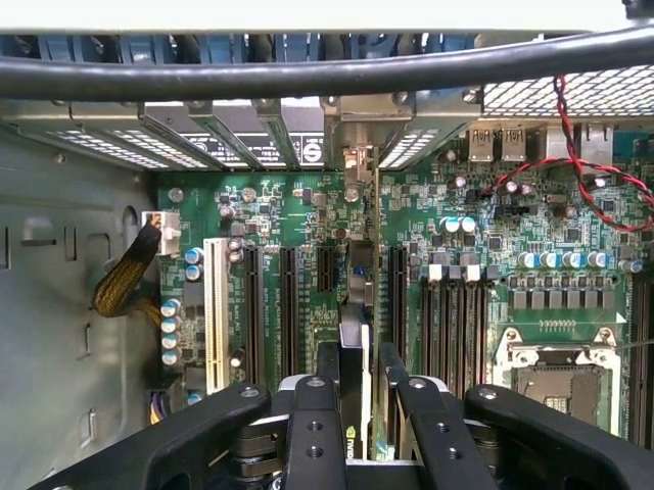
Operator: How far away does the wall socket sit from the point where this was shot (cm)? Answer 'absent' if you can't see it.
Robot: absent
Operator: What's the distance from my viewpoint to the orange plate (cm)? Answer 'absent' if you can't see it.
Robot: absent
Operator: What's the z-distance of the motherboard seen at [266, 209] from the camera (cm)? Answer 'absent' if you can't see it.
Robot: 23.0 cm.
